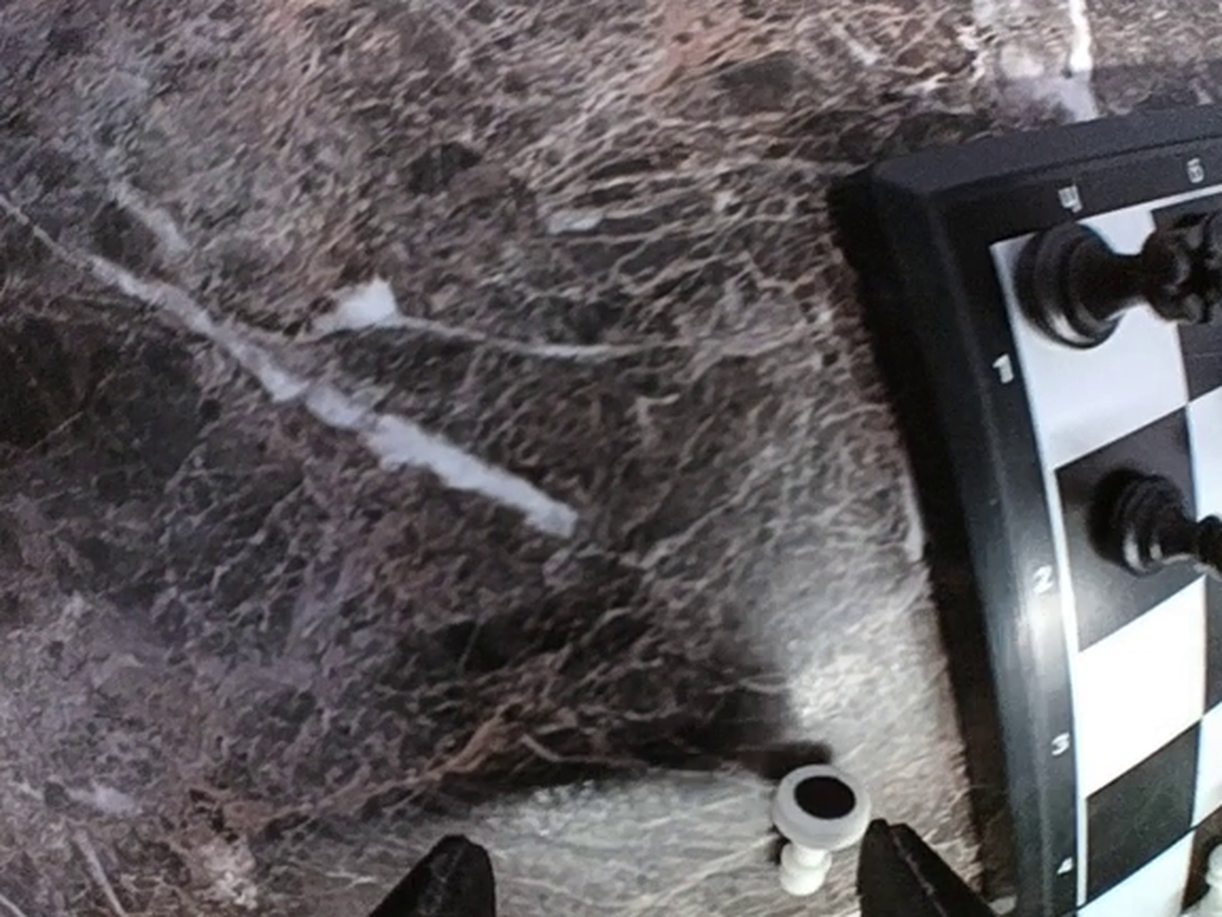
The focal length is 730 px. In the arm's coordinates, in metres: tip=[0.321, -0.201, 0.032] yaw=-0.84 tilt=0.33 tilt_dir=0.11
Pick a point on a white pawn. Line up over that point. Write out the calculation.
White pawn: pixel (822, 809)
Where the gripper would land: (655, 799)
Offset right in the image: about 0.028 m
Offset up in the image: about -0.003 m
Image right, in the arm's axes = (cos(yaw), sin(yaw)) = (cos(-0.84), sin(-0.84)) = (0.667, -0.745)
Image up, in the arm's axes = (-sin(yaw), cos(yaw)) = (0.745, 0.667)
Move = offset right * image right + offset up * image up = 0.028 * (0.667, -0.745) + (-0.003) * (0.745, 0.667) = (0.016, -0.023) m
Target = tip + move = (0.321, -0.201) + (0.016, -0.023) = (0.337, -0.224) m
Distance to move = sqrt(0.016^2 + (-0.023)^2) = 0.028 m
Already lined up (within 0.02 m)? 0.028 >= 0.02, so no
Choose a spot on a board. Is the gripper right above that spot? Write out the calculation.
Board: pixel (1129, 701)
Where the gripper would land: (655, 799)
Offset right in the image: about 0.082 m
Offset up in the image: about 0.012 m
Image right, in the arm's axes = (cos(yaw), sin(yaw)) = (cos(-0.84), sin(-0.84)) = (0.667, -0.745)
Image up, in the arm's axes = (-sin(yaw), cos(yaw)) = (0.745, 0.667)
Move = offset right * image right + offset up * image up = 0.082 * (0.667, -0.745) + 0.012 * (0.745, 0.667) = (0.064, -0.053) m
Target = tip + move = (0.321, -0.201) + (0.064, -0.053) = (0.385, -0.254) m
Distance to move = sqrt(0.064^2 + (-0.053)^2) = 0.083 m
Lined up (within 0.02 m)? 0.083 >= 0.02, so no
